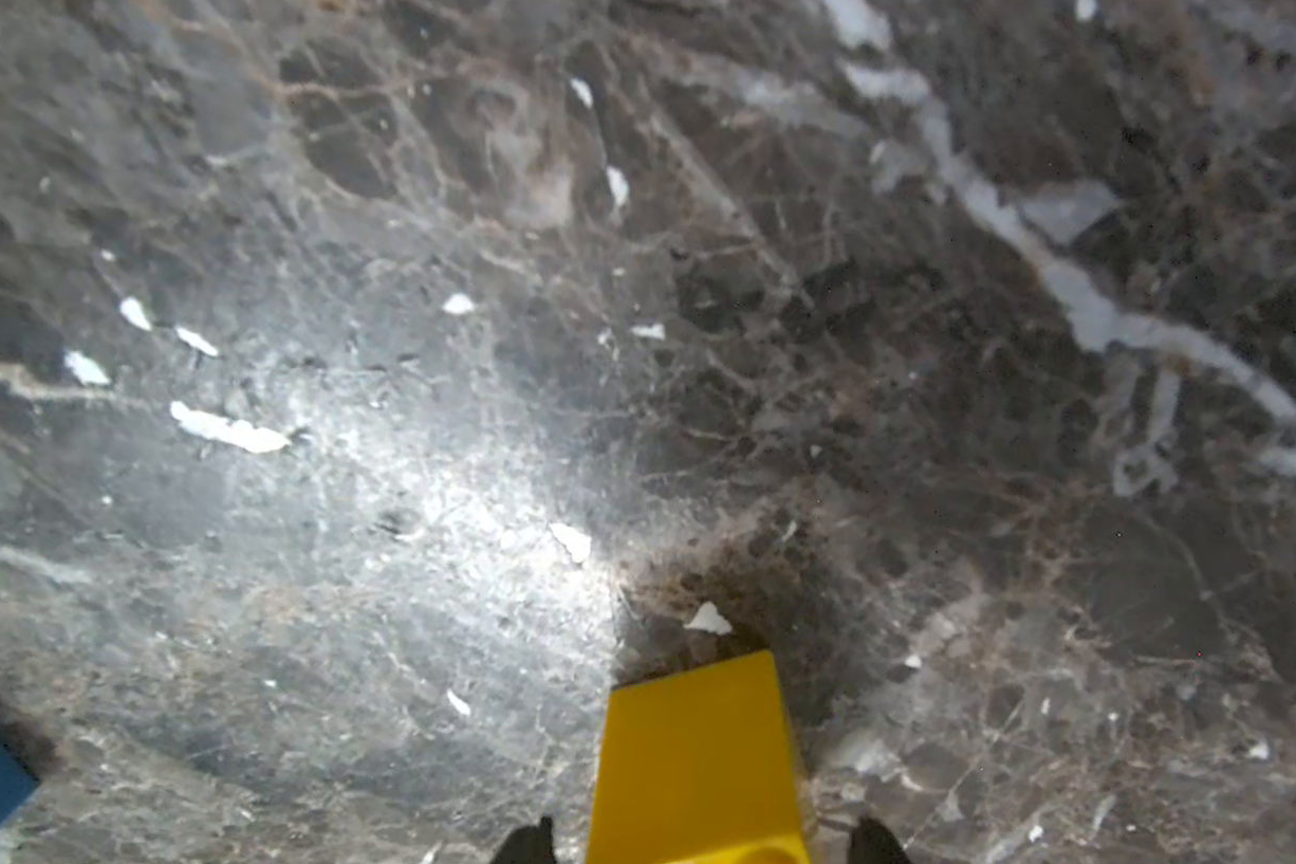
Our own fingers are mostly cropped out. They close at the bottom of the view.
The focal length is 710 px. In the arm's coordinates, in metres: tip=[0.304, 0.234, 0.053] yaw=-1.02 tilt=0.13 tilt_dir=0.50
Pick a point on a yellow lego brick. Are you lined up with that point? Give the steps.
Yellow lego brick: pixel (709, 856)
Spot straight below the gripper: (690, 810)
Error right in the image ≈ 0.003 m
Error up in the image ≈ -0.002 m
Image right, in the arm's axes = (cos(yaw), sin(yaw)) = (cos(-1.02), sin(-1.02)) = (0.523, -0.852)
Image up, in the arm's axes = (-sin(yaw), cos(yaw)) = (0.852, 0.523)
Move = error right * image right + error up * image up = 0.003 * (0.523, -0.852) + (-0.002) * (0.852, 0.523) = (0.000, -0.004) m
Target = tip + move = (0.304, 0.234) + (0.000, -0.004) = (0.304, 0.230) m
Length of the move = sqrt(0.000^2 + (-0.004)^2) = 0.004 m
Lined up (within 0.02 m)? 0.004 < 0.02, so yes
